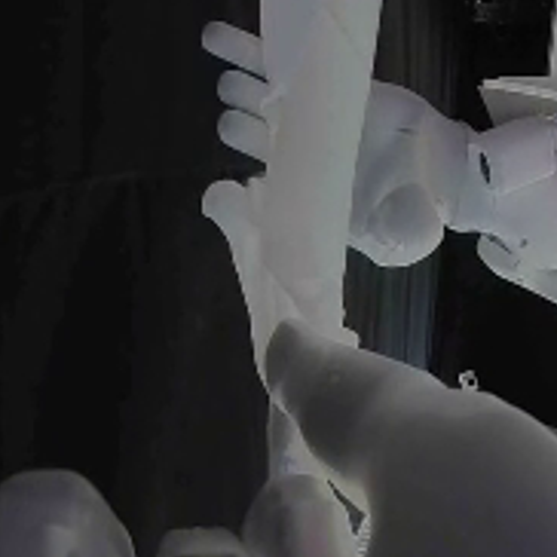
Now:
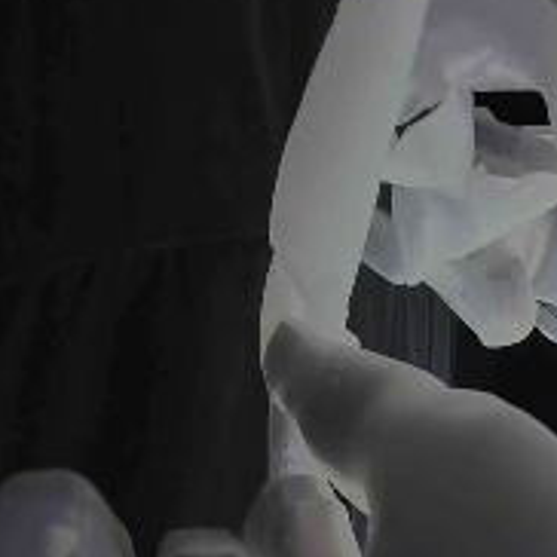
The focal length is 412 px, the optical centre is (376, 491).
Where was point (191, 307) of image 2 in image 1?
[153, 242]
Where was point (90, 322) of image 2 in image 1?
[48, 256]
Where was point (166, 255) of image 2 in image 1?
[128, 188]
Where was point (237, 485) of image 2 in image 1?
[200, 424]
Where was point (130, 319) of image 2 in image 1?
[89, 253]
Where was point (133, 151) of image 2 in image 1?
[95, 83]
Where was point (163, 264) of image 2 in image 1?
[124, 198]
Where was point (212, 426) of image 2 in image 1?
[174, 364]
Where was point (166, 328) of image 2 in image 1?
[127, 263]
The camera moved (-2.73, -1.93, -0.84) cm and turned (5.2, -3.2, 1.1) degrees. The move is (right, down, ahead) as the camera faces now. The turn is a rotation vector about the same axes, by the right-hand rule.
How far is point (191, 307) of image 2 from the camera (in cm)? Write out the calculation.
Same point in image 1: (153, 242)
Lens distortion: too large to triangulate
Depth by eye ≈ 62.7 cm
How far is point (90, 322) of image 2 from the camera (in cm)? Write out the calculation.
Same point in image 1: (48, 256)
Lens distortion: too large to triangulate
Depth by eye ≈ 45.7 cm
